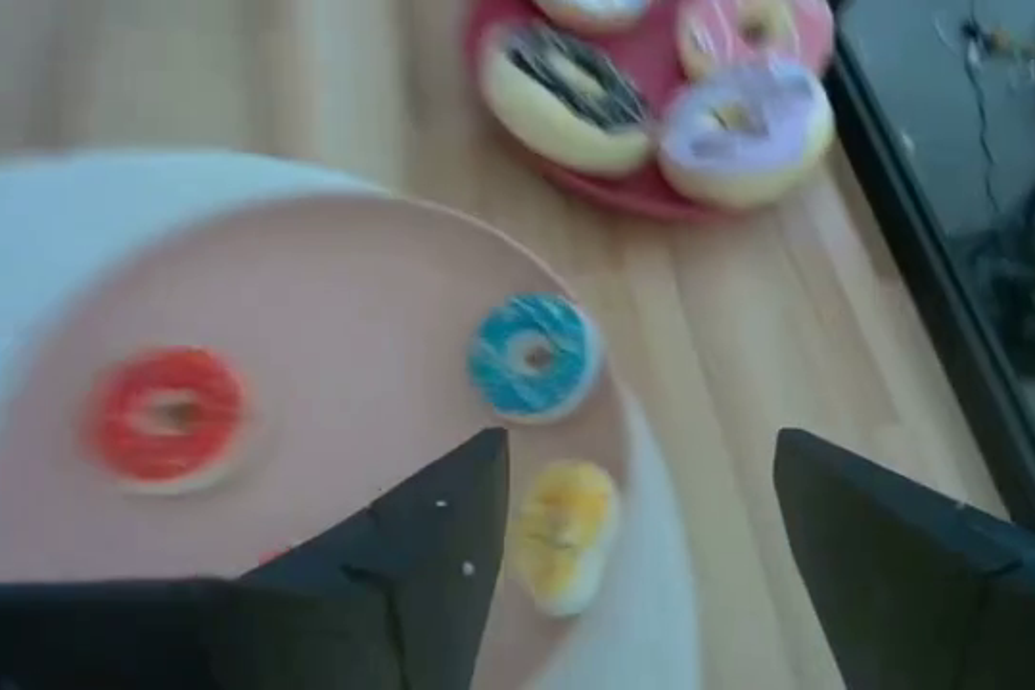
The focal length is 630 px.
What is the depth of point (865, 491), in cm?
8.0
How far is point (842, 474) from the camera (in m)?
0.086
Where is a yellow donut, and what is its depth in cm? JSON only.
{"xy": [562, 528], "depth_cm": 18.9}
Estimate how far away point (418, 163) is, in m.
0.285
